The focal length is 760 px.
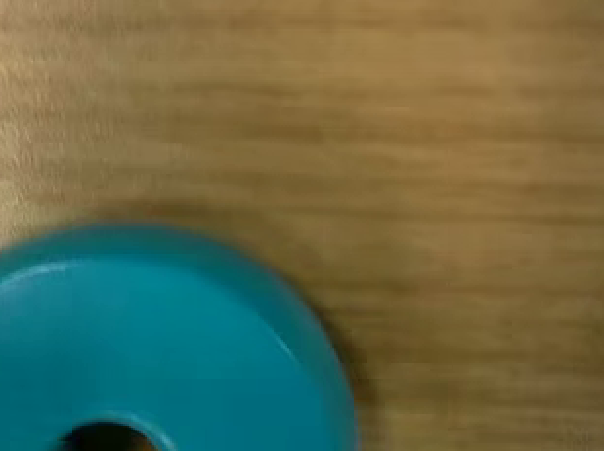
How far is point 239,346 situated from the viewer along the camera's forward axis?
0.090 metres

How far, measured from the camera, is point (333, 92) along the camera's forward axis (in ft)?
0.350

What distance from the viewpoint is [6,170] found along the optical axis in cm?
10.4

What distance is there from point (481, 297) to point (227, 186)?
0.128ft

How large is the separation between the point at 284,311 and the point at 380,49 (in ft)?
0.128

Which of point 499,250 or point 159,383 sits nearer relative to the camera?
point 159,383

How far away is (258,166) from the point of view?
0.107 m

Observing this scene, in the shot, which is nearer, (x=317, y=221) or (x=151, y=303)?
(x=151, y=303)

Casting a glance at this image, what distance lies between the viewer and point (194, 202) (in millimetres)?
107

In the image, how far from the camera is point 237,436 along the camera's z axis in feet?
0.297

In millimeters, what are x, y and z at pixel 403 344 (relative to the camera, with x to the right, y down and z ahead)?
(14, 17, 112)

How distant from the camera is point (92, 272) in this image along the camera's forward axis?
87 millimetres

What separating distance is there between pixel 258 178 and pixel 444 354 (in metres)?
0.036

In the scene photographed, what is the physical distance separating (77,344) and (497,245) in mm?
60

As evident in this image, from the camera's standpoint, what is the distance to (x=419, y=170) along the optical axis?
10.9cm

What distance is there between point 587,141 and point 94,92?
6.8cm

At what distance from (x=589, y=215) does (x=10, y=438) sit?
0.083m

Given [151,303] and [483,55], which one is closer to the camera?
[151,303]

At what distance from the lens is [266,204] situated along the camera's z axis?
0.108 meters

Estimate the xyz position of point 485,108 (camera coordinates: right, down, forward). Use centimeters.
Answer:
(2.5, -1.6, 10.9)

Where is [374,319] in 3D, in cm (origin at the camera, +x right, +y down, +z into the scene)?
(1.0, 1.3, 11.1)
